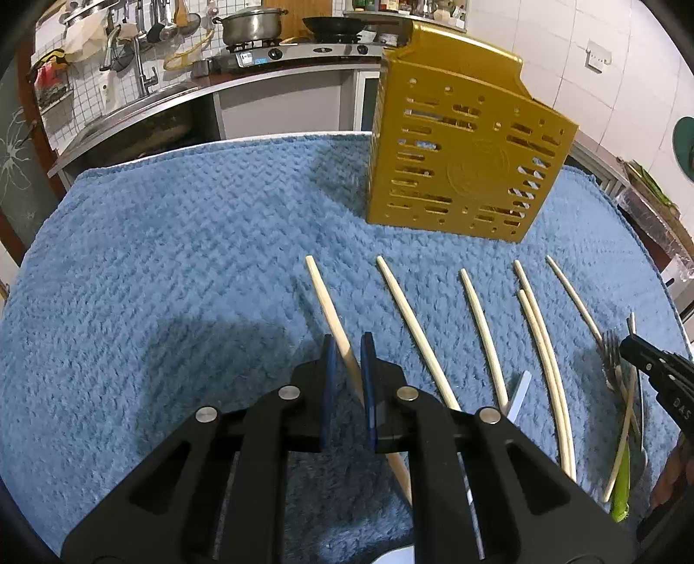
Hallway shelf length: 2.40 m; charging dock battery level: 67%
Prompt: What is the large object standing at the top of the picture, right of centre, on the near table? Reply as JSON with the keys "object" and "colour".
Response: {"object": "slotted basket", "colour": "mustard yellow"}

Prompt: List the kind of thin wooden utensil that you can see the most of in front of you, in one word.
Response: Chopsticks

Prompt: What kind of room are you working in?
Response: A kitchen

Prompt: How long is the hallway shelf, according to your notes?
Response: The hallway shelf is 2.40 m long.

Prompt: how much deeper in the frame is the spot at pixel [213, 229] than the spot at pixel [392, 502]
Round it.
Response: The spot at pixel [213, 229] is 4 inches farther back.

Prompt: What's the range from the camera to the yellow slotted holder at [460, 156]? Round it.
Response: Estimated at 6 inches.

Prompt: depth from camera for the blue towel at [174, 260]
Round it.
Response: Approximately 7 inches.

